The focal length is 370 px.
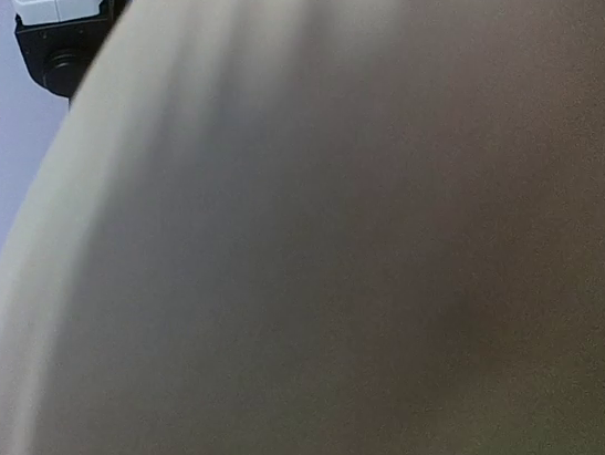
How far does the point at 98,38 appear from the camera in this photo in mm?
177

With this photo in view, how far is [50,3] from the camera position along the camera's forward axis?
0.143 m

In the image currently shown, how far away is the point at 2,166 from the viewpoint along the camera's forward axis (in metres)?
0.431

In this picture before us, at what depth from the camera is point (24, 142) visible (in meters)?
0.454

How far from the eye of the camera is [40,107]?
46.4 centimetres

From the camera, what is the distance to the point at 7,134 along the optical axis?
16.91 inches

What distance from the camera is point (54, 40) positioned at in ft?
0.542

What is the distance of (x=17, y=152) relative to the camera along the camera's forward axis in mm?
447
